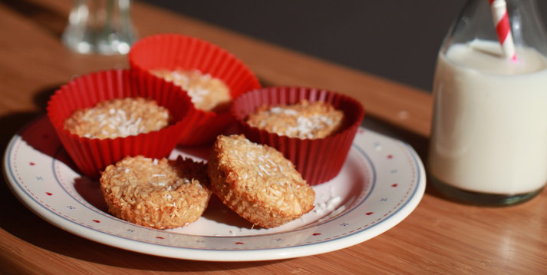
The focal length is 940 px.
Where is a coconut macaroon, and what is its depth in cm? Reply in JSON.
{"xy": [156, 190], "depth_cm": 41.7}
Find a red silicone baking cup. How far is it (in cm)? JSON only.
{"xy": [108, 91], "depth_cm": 49.1}
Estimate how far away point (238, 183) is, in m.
0.409
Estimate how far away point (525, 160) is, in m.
0.448
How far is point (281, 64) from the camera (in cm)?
62.5
